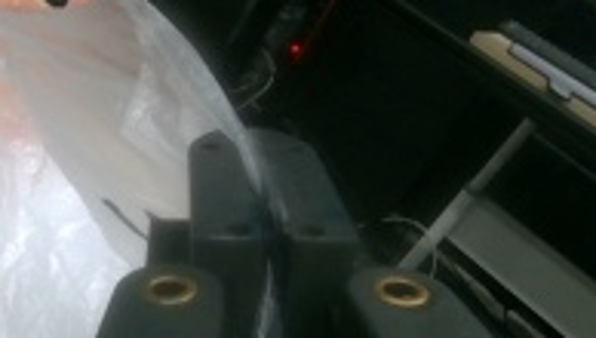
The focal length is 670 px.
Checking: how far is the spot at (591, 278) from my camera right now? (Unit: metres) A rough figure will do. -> ~1.62 m
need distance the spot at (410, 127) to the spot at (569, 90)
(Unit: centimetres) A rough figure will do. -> ~63 cm
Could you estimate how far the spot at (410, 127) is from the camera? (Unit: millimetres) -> ~1820 mm
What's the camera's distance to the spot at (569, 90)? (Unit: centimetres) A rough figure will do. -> ~121 cm
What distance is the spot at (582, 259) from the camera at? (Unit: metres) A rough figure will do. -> ~1.63 m
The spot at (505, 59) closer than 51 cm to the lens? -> No
